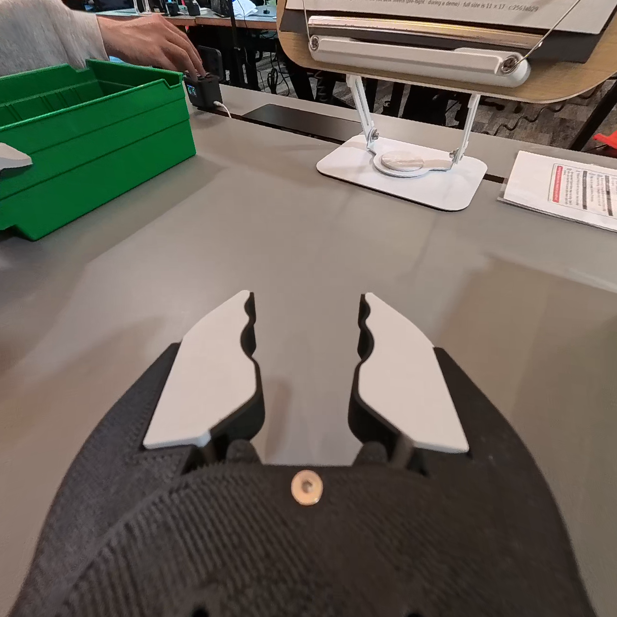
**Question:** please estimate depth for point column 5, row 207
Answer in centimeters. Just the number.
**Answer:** 26.2

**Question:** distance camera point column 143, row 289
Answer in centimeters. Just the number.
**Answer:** 25.5

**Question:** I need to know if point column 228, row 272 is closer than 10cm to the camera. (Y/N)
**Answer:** N

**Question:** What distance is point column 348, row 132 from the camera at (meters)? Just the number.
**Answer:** 0.490

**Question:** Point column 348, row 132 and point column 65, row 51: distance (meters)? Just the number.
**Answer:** 0.477

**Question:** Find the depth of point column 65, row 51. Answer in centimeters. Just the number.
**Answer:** 41.2

